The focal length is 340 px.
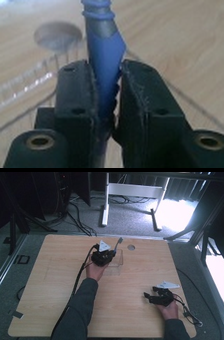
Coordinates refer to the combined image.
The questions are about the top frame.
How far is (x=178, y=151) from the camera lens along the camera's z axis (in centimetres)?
7.8

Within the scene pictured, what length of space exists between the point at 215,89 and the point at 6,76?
0.186 metres

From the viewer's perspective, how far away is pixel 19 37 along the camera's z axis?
0.336 metres

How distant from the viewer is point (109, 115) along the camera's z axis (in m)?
0.107

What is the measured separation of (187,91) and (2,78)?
0.539 feet

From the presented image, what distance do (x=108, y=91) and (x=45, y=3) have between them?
306mm

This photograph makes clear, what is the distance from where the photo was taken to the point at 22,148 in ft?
0.228

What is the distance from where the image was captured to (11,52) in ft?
1.047

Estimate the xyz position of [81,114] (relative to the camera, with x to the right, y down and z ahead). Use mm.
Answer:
(-7, 7, 80)

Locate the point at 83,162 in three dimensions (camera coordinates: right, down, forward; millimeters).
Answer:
(-7, 19, 80)

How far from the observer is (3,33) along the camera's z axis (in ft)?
1.111

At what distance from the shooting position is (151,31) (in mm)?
362

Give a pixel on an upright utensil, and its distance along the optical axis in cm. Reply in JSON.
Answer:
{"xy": [100, 33], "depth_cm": 9.9}

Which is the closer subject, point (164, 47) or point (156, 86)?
point (156, 86)

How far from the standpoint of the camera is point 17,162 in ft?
0.214
